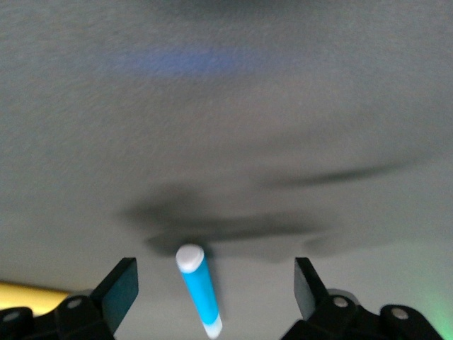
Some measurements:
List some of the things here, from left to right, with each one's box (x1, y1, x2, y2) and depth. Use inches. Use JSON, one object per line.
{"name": "yellow object", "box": [0, 282, 69, 316], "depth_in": 7.6}
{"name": "blue and white marker", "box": [176, 244, 222, 339], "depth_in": 5.5}

